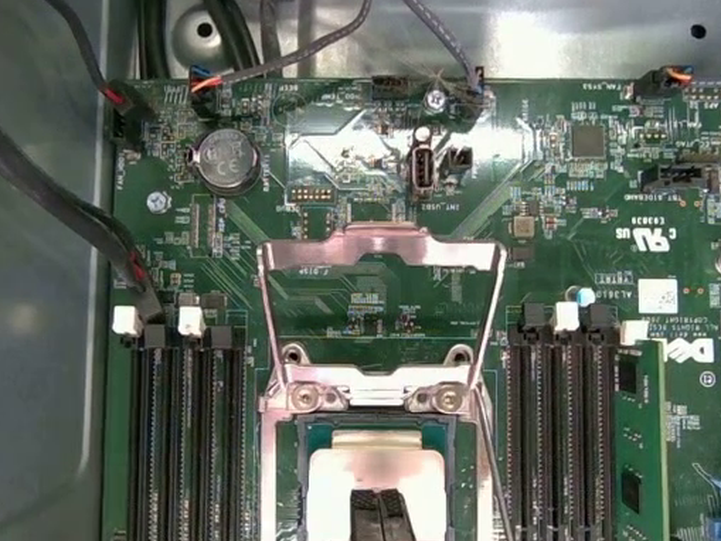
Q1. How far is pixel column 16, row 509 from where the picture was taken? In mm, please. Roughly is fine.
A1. About 141 millimetres.

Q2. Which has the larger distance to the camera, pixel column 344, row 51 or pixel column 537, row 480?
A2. Pixel column 344, row 51.

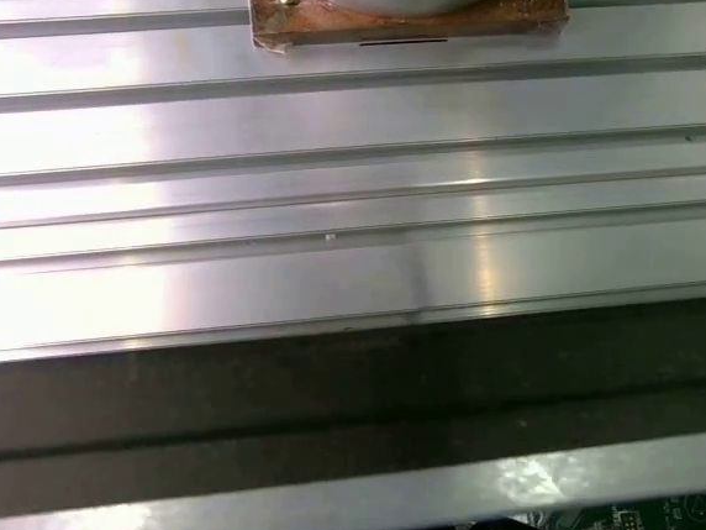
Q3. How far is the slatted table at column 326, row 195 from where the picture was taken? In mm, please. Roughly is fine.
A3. About 234 millimetres.

